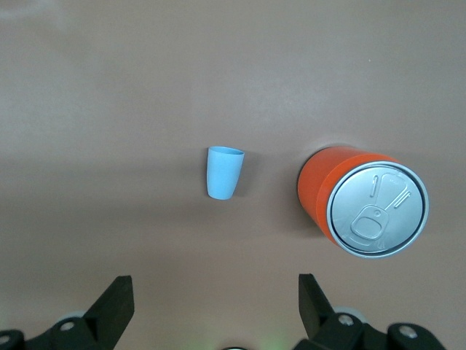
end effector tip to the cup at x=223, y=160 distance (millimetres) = 438
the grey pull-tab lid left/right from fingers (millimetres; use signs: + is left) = -242
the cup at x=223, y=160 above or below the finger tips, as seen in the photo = above
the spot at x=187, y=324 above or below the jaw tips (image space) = below
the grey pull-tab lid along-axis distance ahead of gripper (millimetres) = 282
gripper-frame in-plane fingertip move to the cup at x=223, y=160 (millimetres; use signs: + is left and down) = 8, -43
